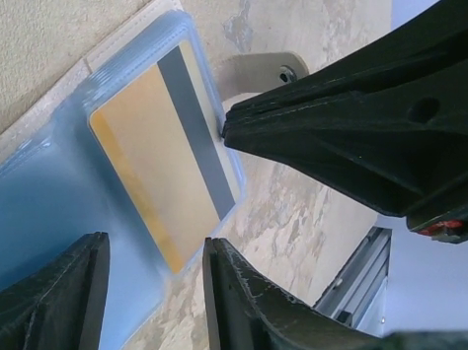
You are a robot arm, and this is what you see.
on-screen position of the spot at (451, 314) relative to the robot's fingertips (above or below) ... below
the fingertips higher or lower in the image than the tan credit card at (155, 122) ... lower
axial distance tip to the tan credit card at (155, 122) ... 4.0 cm
